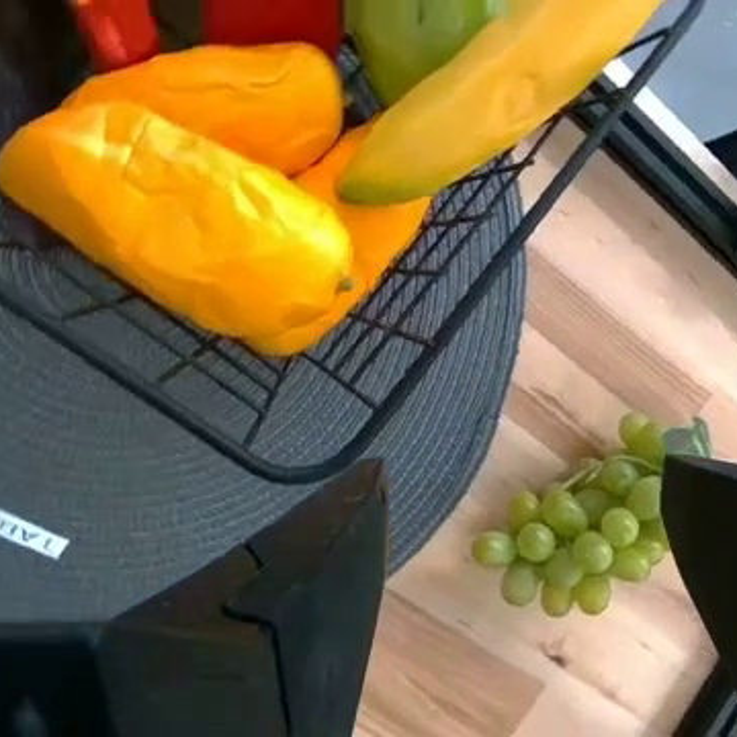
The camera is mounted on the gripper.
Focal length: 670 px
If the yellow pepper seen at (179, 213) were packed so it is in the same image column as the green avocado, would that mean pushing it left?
no
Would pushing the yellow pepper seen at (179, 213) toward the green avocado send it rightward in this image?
yes
